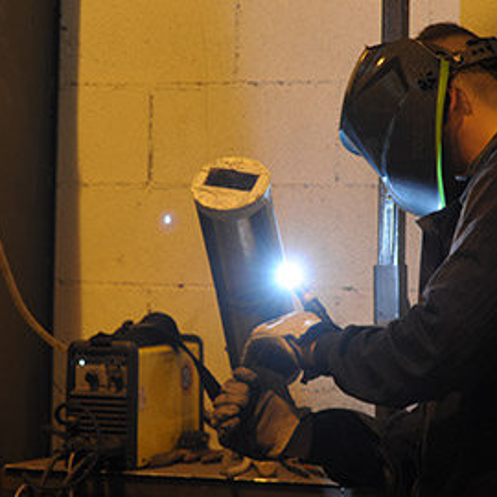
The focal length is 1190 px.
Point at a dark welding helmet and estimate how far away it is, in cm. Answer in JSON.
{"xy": [411, 113], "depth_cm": 221.0}
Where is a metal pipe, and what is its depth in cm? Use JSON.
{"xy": [240, 245], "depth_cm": 243.1}
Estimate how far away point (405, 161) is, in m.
2.243
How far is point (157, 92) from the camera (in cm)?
303.3
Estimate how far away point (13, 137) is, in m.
2.893
